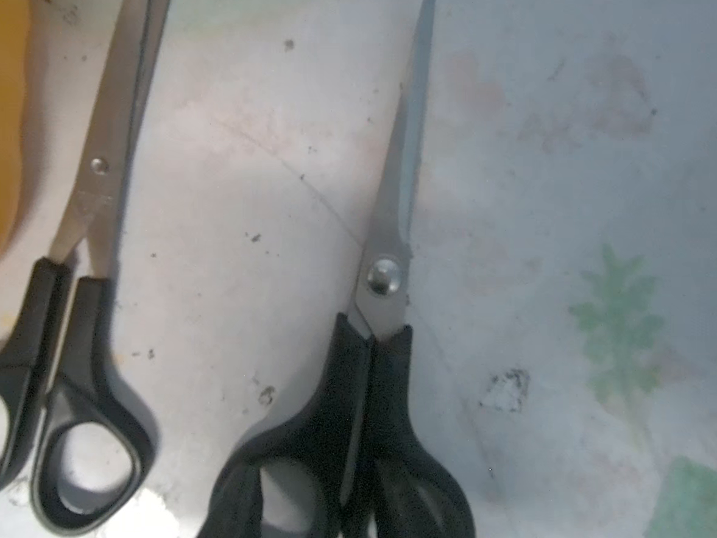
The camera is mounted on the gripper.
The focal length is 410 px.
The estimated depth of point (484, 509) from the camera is 11 cm.
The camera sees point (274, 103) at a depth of 10 cm.
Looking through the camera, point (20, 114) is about 9 cm away.
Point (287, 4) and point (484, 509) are 13 cm apart.
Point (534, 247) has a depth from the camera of 11 cm.
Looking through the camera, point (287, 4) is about 10 cm away.
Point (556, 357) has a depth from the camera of 11 cm.
